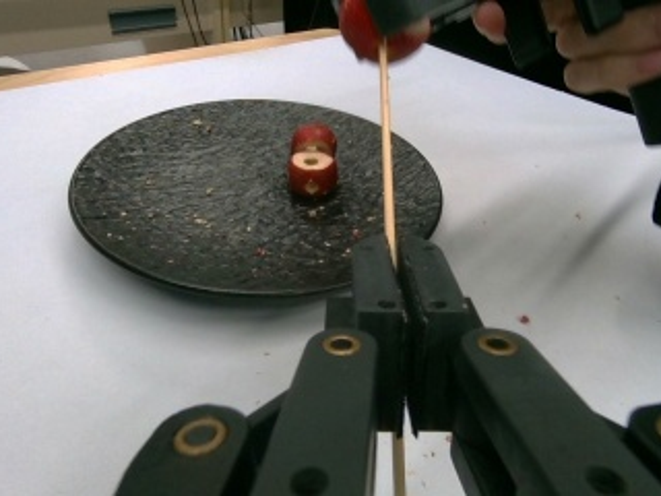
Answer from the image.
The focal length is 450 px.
[request] how far away is the spot at pixel (93, 468) from the camera in this shot
Give it in centimeters. Leave out the unit.
[reply] 15.4
[request] How far are the spot at pixel (135, 42) and the spot at pixel (116, 180) from each other (centimeters)? Leave out the unit.
[reply] 141.5
[request] I'm wondering how far the spot at pixel (87, 67) is from the spot at pixel (428, 156). Give it in centimeters. Leave out the unit.
[reply] 36.5
